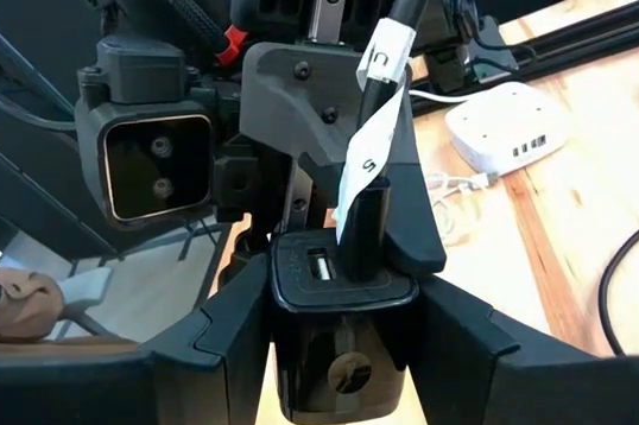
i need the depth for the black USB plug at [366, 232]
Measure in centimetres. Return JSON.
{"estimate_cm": 8.5}
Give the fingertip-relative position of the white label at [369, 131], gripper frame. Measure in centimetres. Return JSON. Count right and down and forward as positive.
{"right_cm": 0.4, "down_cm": -4.2, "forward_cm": -0.8}
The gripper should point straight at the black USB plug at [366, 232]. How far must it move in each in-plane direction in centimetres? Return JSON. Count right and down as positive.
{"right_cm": 0.3, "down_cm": -2.2}
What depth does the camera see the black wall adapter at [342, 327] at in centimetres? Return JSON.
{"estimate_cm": 8.1}
